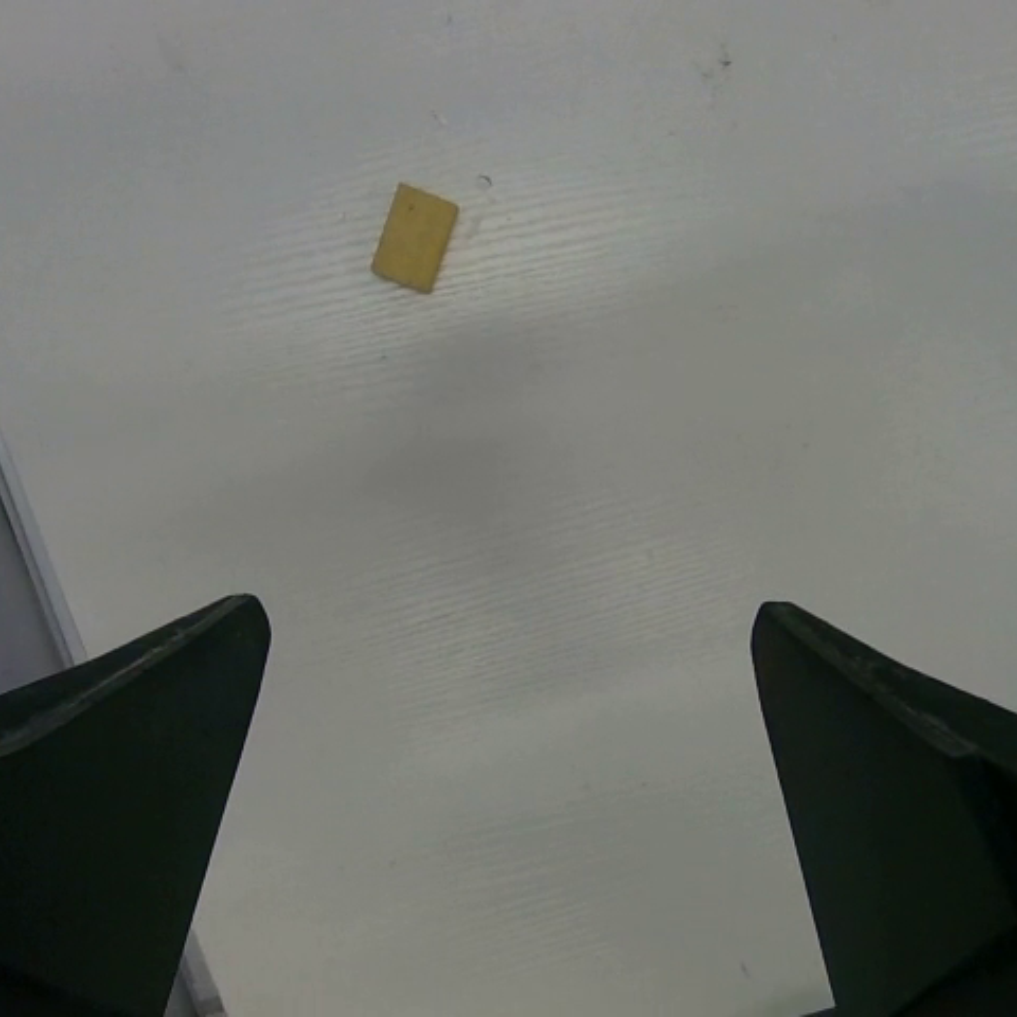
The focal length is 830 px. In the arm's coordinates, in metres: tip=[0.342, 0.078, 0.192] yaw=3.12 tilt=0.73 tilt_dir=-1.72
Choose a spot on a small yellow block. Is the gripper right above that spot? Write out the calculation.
Small yellow block: at (418, 227)
Spot straight below the gripper: (475, 495)
Offset right in the image ≈ -0.020 m
Offset up in the image ≈ 0.096 m
Image right, in the arm's axes = (cos(yaw), sin(yaw)) = (cos(3.12), sin(3.12)) = (-1.000, 0.022)
Image up, in the arm's axes = (-sin(yaw), cos(yaw)) = (-0.022, -1.000)
Move = offset right * image right + offset up * image up = -0.020 * (-1.000, 0.022) + 0.096 * (-0.022, -1.000) = (0.018, -0.096) m
Goal = tip + move = (0.342, 0.078) + (0.018, -0.096) = (0.360, -0.018) m
Distance to move = sqrt(0.018^2 + (-0.096)^2) = 0.098 m
Lined up (within 0.02 m)? 0.098 >= 0.02, so no
